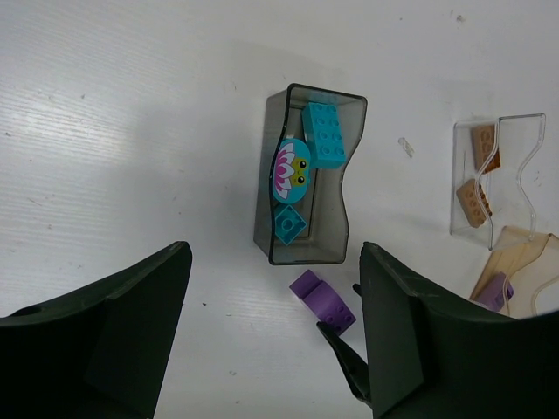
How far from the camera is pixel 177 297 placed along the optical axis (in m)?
0.129

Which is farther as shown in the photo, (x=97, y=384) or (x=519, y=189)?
(x=519, y=189)

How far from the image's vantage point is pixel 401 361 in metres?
0.094

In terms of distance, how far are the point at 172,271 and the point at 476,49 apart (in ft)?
1.573

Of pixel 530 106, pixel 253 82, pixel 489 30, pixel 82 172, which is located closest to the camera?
pixel 82 172

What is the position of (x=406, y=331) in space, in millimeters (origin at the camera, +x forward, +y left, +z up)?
(90, -33, -31)

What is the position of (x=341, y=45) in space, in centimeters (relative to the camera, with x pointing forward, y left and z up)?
(36.4, -6.7, 17.8)

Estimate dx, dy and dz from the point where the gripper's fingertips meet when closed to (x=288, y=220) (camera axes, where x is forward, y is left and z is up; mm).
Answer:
(208, -16, 9)

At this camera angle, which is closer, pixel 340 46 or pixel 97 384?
pixel 97 384

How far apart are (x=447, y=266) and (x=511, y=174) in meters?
0.168

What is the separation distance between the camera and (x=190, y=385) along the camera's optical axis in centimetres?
37.4

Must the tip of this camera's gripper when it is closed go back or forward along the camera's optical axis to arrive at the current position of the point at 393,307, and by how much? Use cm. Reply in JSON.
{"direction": "back", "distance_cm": 4.9}

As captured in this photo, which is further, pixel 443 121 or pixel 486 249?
pixel 486 249

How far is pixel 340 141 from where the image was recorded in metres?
0.339

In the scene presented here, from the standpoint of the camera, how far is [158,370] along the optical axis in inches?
4.32

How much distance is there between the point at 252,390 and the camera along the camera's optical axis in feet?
1.329

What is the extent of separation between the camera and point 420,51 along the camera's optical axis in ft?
1.315

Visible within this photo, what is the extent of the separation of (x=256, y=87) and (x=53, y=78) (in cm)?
17.4

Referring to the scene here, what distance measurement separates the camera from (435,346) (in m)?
0.074

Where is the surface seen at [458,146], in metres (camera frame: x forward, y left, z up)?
(0.449, -0.235, 0.088)

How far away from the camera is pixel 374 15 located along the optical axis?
371 mm

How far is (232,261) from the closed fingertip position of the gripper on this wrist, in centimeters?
22.2

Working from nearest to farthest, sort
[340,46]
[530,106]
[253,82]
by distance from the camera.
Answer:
1. [253,82]
2. [340,46]
3. [530,106]

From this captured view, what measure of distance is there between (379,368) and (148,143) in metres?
0.277

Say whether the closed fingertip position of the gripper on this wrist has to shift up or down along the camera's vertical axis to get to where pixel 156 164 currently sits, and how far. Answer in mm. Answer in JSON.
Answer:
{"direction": "up", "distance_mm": 62}

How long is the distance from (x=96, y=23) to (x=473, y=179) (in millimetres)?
469

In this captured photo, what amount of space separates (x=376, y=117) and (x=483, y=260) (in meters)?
0.289
